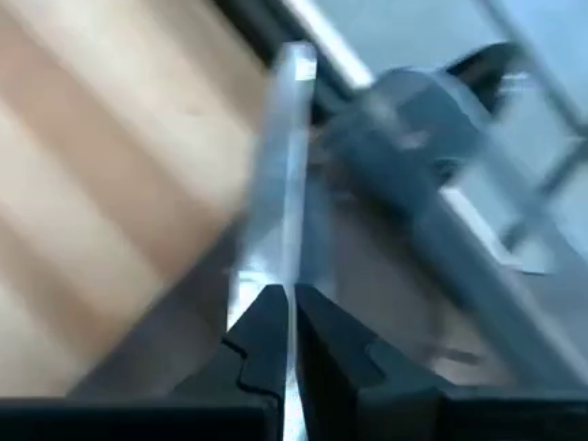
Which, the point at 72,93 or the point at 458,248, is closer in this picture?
the point at 72,93

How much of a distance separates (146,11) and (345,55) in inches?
3.63

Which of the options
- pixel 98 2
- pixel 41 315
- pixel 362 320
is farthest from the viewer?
pixel 362 320

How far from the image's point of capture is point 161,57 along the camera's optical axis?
0.614ft

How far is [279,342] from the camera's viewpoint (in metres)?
0.074

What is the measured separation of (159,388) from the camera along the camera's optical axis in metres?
0.173

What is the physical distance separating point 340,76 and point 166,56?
79mm

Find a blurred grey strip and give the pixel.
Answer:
(274,187)

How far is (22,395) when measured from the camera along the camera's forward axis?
15.6cm

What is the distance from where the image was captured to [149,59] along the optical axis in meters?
0.185

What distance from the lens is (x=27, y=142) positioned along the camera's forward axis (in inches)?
6.37

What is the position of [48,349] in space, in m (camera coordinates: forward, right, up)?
(0.157, -0.093, -0.049)

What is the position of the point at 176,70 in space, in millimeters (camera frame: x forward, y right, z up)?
(189, -51, 65)

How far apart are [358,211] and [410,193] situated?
0.025 m

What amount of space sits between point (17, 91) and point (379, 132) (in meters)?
0.144

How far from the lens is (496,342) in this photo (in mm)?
243

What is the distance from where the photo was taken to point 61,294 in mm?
161

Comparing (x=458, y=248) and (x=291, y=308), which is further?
(x=458, y=248)
